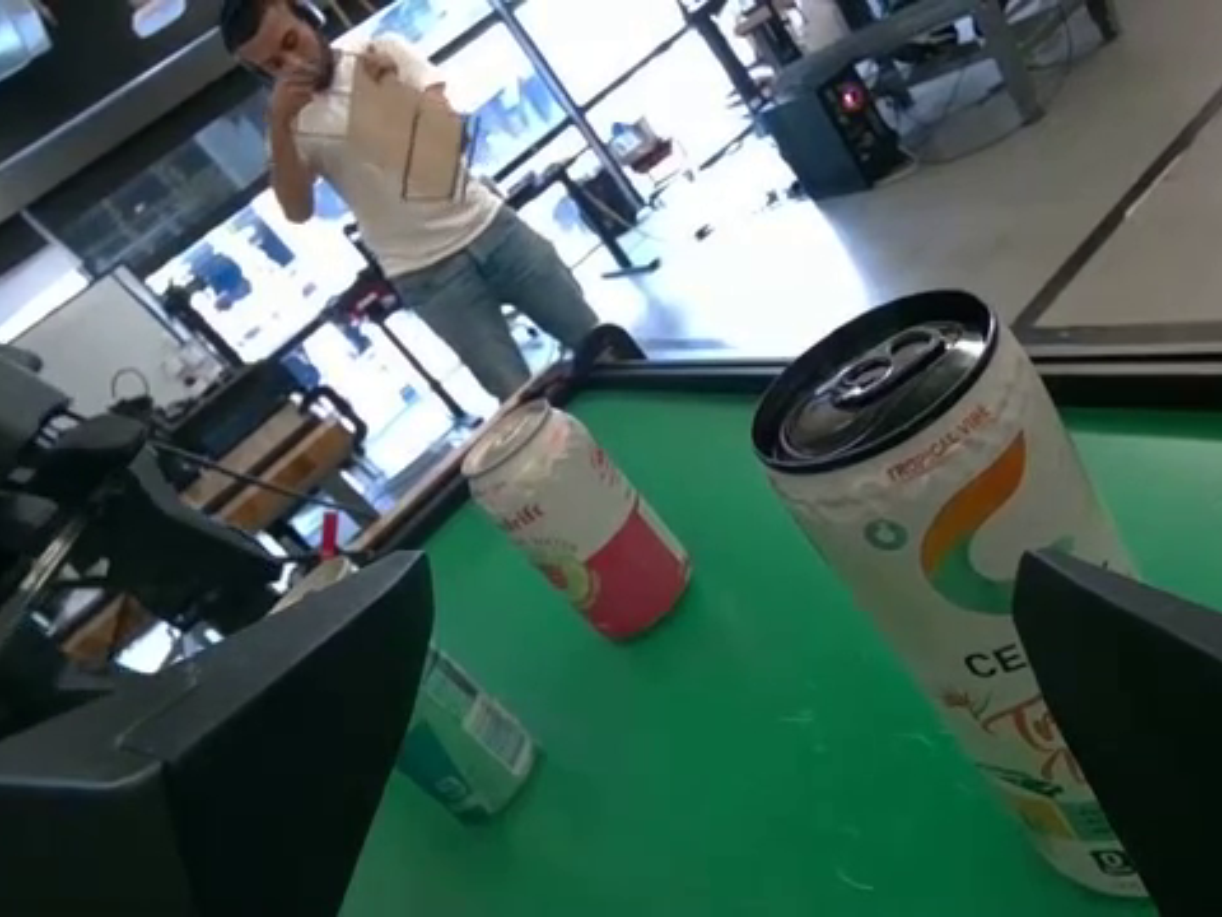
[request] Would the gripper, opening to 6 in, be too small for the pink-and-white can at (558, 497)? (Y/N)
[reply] N
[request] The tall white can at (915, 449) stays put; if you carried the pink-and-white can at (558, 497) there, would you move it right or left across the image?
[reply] right
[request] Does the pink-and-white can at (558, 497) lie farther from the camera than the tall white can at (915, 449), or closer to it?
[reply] farther
